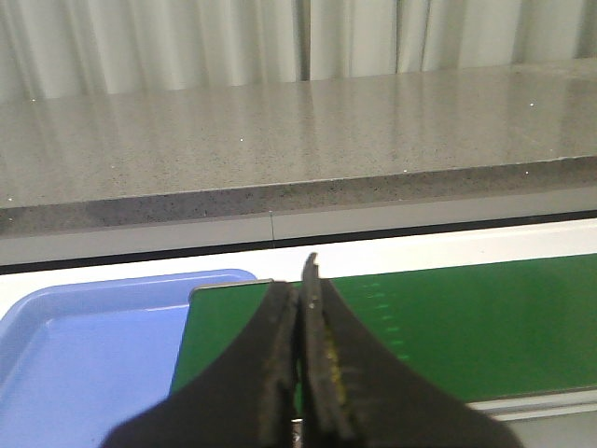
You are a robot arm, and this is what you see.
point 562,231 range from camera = 24.1 inches.
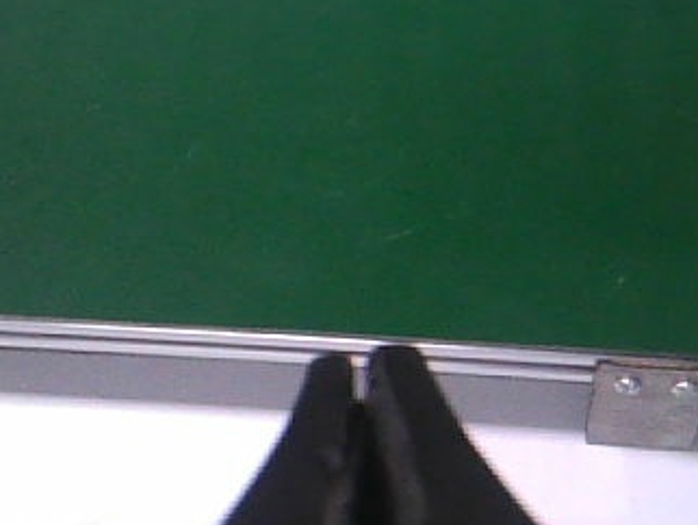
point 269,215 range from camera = 13.4 inches.
